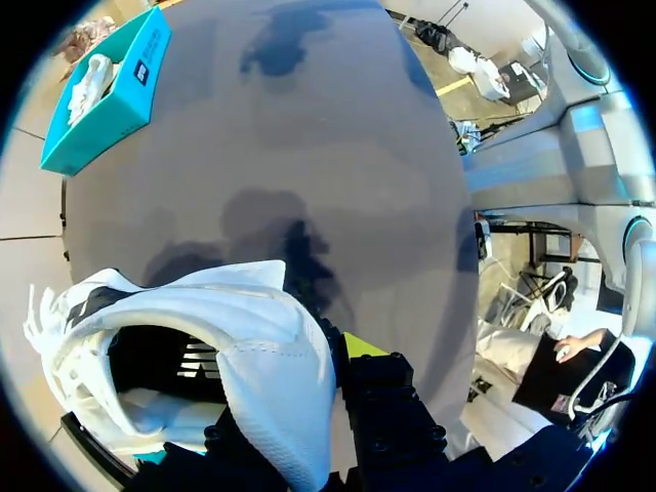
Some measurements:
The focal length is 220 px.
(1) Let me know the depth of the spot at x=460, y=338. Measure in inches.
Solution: The camera is 16.7 in from the spot at x=460, y=338.
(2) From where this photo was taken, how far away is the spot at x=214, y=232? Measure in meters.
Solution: About 0.314 m.
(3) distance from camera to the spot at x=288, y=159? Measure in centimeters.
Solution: Looks like 32.9 cm.
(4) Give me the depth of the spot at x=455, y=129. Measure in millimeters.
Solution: Roughly 853 mm from the viewpoint.
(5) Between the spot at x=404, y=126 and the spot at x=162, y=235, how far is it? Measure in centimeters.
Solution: Looks like 49.6 cm.
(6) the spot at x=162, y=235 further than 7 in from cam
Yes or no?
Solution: yes
